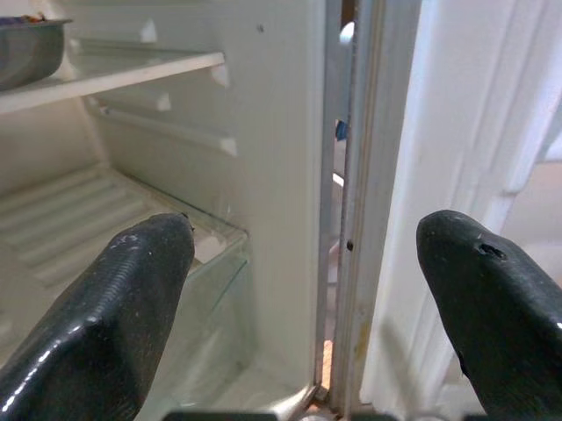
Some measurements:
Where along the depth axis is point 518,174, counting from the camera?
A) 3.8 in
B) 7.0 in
B
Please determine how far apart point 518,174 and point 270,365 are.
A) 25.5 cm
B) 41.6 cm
B
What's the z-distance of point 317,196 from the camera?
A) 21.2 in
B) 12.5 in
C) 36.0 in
B
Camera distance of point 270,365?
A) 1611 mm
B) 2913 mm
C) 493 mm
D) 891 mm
C
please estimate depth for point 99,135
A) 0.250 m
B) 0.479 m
B
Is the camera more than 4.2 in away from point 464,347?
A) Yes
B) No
B
